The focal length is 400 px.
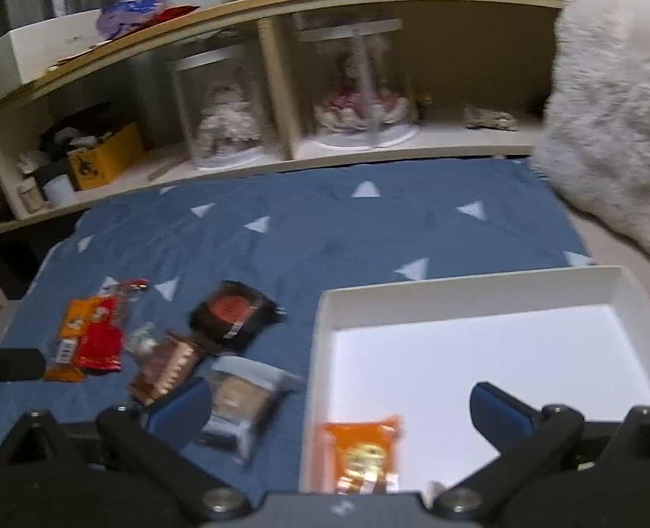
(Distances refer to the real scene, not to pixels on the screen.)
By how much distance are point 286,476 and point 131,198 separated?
591 mm

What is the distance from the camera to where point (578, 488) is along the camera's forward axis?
4.8cm

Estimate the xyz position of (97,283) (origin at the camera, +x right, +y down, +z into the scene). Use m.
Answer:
(-0.323, 0.023, 0.504)

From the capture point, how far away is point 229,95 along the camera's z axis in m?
0.66

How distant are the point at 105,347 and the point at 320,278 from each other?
0.26m

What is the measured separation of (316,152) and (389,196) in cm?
18.8

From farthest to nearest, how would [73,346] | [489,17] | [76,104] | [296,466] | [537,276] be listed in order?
[76,104], [489,17], [73,346], [537,276], [296,466]

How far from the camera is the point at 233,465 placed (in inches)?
11.95

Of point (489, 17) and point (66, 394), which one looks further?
point (489, 17)

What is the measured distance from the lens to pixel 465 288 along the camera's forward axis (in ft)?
1.22

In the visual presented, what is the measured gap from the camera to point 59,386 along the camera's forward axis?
1.237 feet

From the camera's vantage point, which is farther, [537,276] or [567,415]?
[537,276]

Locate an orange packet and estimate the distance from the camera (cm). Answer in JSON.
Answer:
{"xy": [362, 456], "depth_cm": 26.5}

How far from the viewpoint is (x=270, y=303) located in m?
0.41

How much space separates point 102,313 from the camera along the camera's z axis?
1.391 ft

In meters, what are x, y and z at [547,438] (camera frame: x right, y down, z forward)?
(0.045, 0.035, 0.067)

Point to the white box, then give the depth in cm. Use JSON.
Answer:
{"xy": [613, 291], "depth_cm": 35.1}

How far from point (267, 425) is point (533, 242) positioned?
0.37 metres

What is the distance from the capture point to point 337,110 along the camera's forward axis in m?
0.67
